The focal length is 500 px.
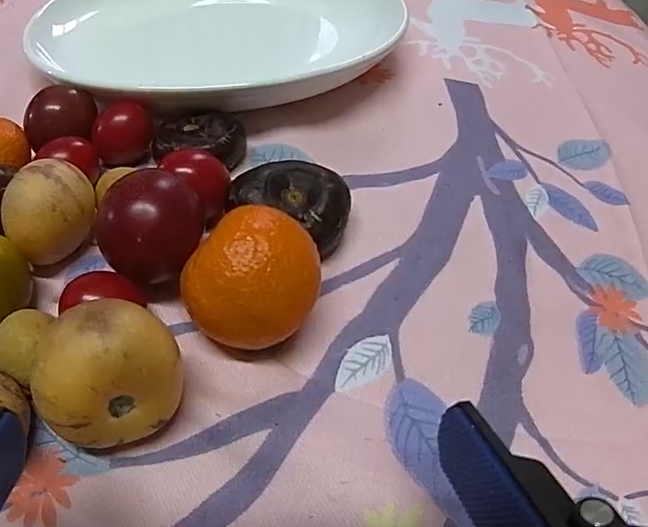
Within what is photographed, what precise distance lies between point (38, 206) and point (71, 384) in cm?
7.9

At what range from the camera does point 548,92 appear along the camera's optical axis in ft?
0.99

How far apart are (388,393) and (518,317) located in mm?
65

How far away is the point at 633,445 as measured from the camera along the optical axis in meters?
0.15

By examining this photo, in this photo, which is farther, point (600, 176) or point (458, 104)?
point (458, 104)

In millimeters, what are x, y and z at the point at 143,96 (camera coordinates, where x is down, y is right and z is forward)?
(-80, -83, 215)

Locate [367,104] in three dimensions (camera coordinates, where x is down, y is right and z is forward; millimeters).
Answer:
(-90, 27, 274)

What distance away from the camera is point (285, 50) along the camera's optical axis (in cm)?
29.9

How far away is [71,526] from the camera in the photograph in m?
0.12

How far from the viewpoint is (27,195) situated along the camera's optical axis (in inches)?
6.27

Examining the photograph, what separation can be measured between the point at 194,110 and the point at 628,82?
0.33 m

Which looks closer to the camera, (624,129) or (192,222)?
(192,222)

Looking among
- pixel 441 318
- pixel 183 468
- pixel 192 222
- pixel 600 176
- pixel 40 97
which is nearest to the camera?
pixel 183 468

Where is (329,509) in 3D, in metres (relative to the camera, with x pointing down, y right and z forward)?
(0.072, 0.004, 0.134)

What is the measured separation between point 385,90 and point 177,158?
147 millimetres

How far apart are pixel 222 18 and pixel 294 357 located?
273mm

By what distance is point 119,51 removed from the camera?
0.29 m

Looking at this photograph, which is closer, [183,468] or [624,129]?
[183,468]

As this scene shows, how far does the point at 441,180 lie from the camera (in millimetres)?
236

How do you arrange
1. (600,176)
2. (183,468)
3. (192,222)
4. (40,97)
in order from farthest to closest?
(600,176) > (40,97) > (192,222) > (183,468)

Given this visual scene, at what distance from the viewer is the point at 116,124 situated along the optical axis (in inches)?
8.30

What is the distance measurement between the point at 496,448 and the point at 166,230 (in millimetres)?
118

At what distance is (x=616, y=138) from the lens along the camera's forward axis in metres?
0.27
